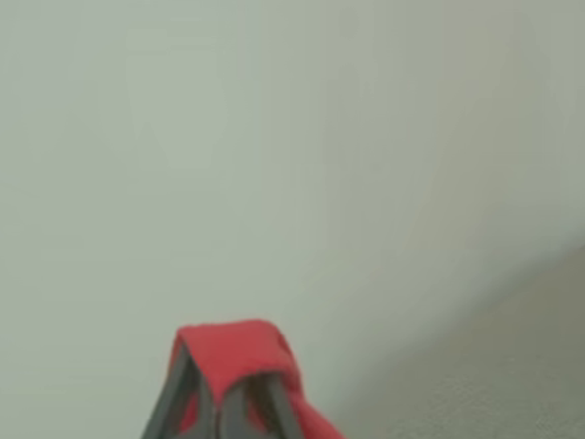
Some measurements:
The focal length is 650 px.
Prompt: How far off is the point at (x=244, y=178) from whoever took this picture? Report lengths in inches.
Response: about 30.1 inches

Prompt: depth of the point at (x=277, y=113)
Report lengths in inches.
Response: about 31.4 inches

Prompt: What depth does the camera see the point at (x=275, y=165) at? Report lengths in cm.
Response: about 79.8 centimetres

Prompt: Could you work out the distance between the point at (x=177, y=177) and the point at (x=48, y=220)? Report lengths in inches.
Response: about 6.2 inches

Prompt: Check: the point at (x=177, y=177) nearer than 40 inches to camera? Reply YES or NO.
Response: YES

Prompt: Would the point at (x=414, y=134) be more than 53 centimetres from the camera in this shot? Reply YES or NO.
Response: YES

